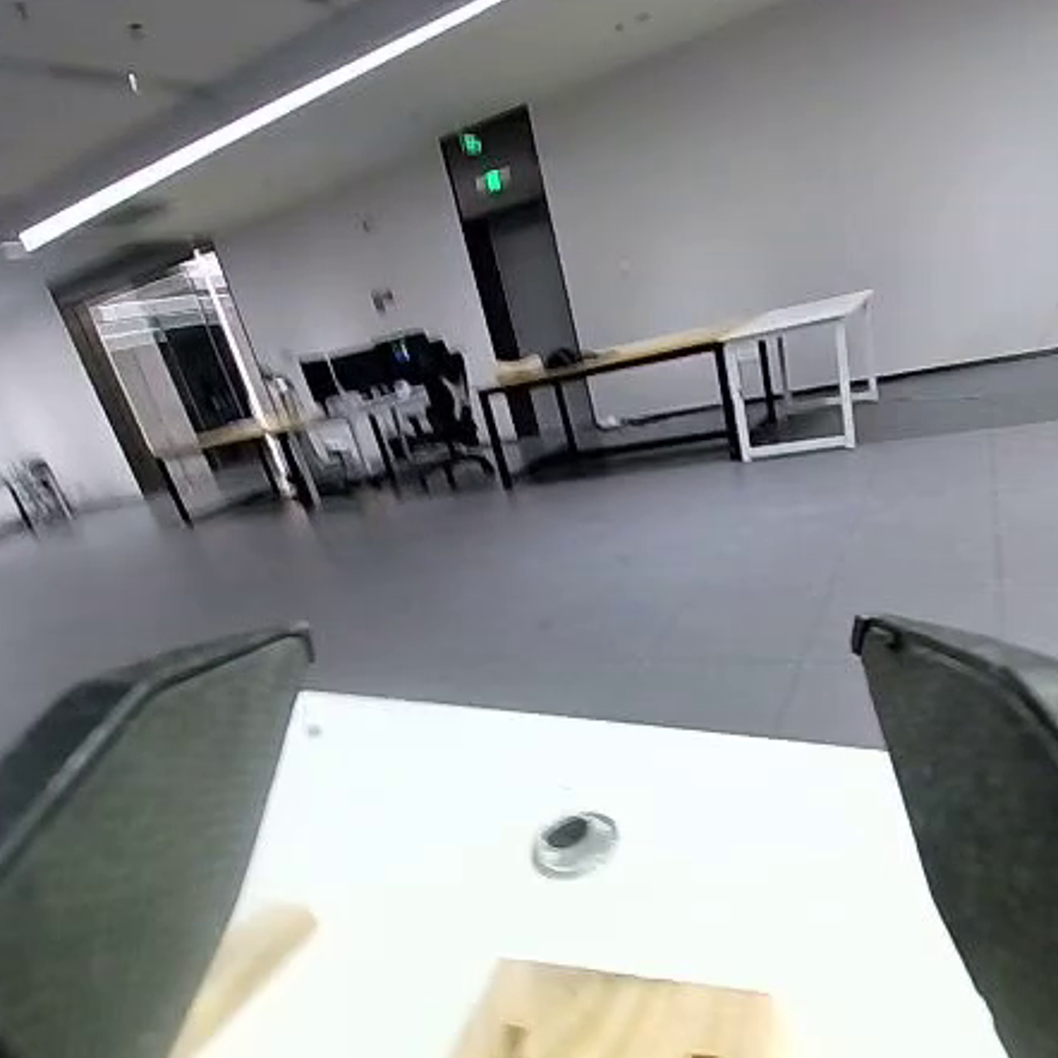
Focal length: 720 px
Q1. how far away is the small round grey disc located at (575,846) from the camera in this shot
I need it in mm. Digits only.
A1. 394

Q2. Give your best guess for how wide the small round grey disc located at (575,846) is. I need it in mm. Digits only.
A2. 46

